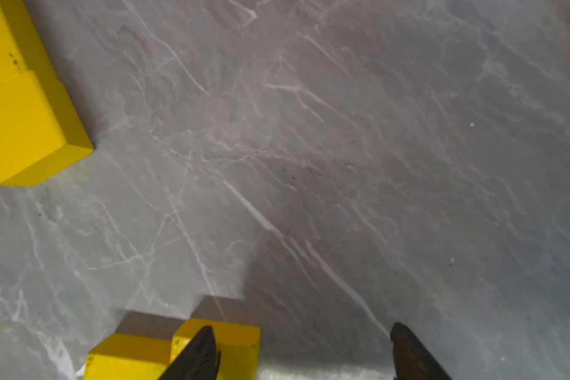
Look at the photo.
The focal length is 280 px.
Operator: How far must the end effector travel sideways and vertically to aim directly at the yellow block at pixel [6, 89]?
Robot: left 11.3cm, up 6.9cm
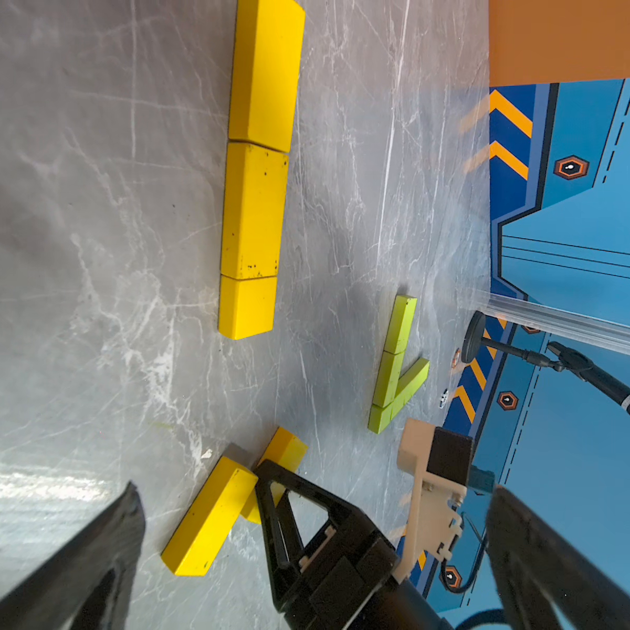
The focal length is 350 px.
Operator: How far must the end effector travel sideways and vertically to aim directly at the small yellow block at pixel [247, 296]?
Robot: left 3.7cm, up 1.1cm
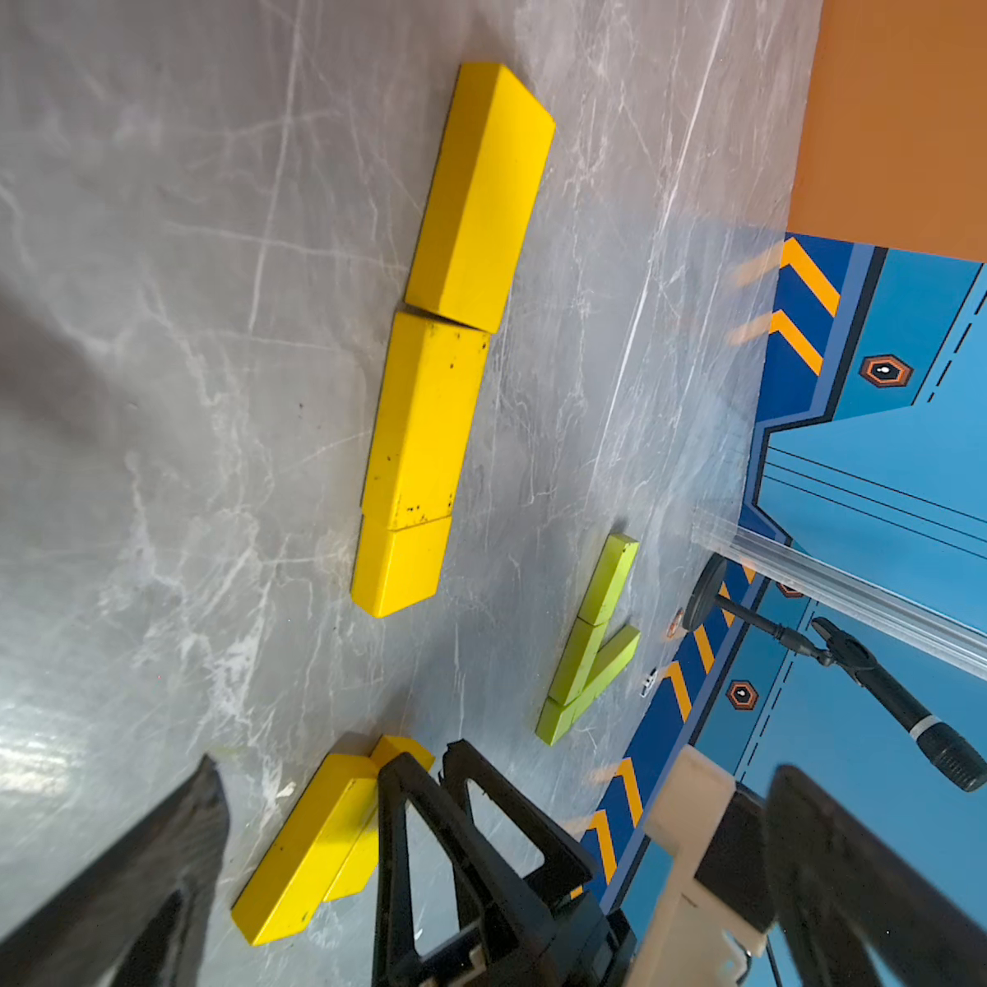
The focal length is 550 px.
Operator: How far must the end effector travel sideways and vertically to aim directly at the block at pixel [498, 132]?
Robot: left 0.1cm, up 10.0cm
